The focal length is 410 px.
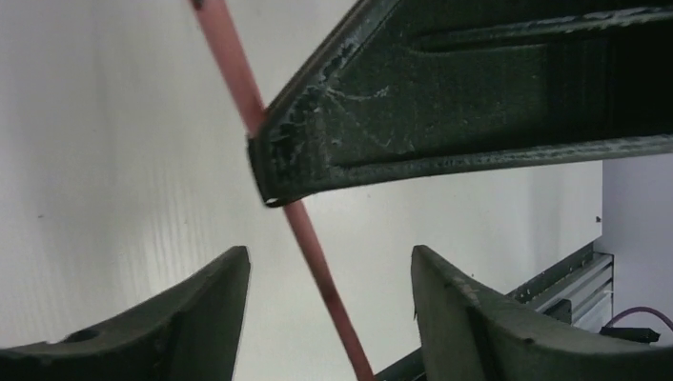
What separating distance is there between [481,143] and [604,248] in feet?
2.642

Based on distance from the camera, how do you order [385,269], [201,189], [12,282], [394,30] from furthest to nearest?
[385,269], [201,189], [12,282], [394,30]

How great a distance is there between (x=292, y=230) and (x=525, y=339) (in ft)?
0.736

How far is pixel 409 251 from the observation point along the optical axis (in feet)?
1.191

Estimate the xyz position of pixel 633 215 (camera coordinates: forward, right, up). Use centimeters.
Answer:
(69.3, 50.3, -4.3)

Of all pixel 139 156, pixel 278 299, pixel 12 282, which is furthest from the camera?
pixel 278 299

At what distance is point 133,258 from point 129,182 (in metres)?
0.041

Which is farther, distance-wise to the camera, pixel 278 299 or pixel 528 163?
pixel 278 299

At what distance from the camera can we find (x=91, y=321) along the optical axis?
8.06 inches

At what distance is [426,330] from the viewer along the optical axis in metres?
0.121

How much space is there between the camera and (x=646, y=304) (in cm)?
69.8

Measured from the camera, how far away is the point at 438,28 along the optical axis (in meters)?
0.073

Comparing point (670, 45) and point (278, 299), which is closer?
point (670, 45)

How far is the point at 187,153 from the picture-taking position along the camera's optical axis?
23.5 centimetres

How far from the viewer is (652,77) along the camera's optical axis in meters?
0.075

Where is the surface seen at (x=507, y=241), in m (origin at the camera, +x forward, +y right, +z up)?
(0.479, 0.199, -0.060)

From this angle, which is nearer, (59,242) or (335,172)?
(335,172)

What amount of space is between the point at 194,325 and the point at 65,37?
0.178 metres

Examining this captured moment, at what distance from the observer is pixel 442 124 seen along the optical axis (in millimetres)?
77

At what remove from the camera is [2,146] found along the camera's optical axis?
0.594ft

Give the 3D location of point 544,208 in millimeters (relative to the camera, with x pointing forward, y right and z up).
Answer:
(539, 273, -23)

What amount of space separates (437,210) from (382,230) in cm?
7.5
